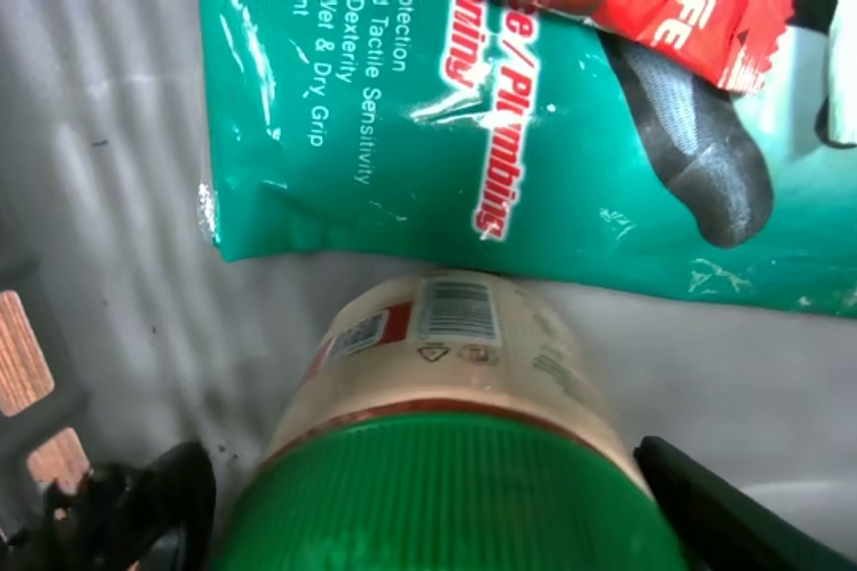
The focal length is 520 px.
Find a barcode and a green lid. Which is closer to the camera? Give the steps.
Barcode: at (457, 314), depth ≈ 9.1 cm
Green lid: at (426, 490), depth ≈ 5.5 cm
Compare the depths: 5.5 < 9.1
Answer: green lid
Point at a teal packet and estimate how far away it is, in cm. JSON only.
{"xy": [453, 134], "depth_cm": 9.5}
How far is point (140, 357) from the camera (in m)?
0.133
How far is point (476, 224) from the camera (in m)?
0.103
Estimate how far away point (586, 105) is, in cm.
9.2
